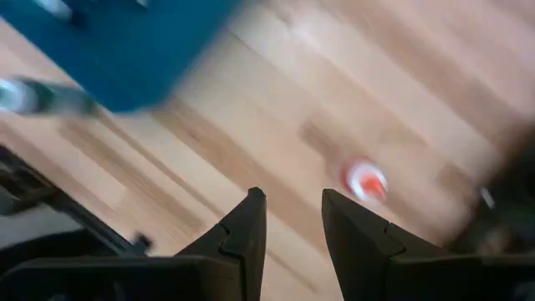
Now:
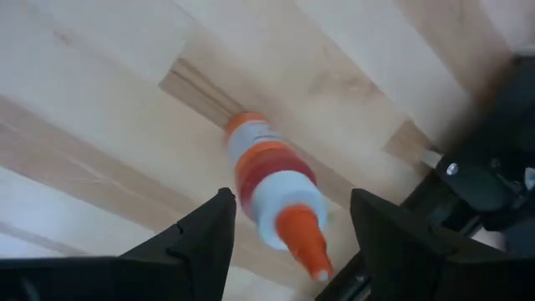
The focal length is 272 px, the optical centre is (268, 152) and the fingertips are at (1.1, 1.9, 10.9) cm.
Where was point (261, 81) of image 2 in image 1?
[354, 135]
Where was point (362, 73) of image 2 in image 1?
[414, 131]
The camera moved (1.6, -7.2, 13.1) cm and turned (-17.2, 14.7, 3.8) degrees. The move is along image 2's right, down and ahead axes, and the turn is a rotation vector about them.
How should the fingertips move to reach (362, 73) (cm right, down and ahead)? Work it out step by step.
Same point in image 1: (414, 131)
Lens distortion: small
Corrected for the turn = (414, 131) rotated by (17.2, -14.7, -3.8) degrees = (336, 43)
Shift in y = 43 - 73 = -30 px
Pixels from centre = 43 - 152 = -109 px
Depth = (focal length * move down - pixels from centre * move ahead) / shift = (272 * (-7.2) - (-109) * 13.1) / (-30) = (-1958.4 - (-1427.9)) / (-30) = -530.5 / (-30) = 17.7 cm
Right of the camera = (x - centre x) * depth / focal length = (362 - 268) * 17.7 / 272 = 6.1 cm
Down from the camera = (y - centre y) * depth / focal length = (73 - 152) * 17.7 / 272 = -5.1 cm
Offset = (right, down, depth) - fingertips = (6.1, -5.1, 17.7) - (1.1, 1.9, 10.9) = (5.0, -7.0, 6.8) cm
Between the fingers? no
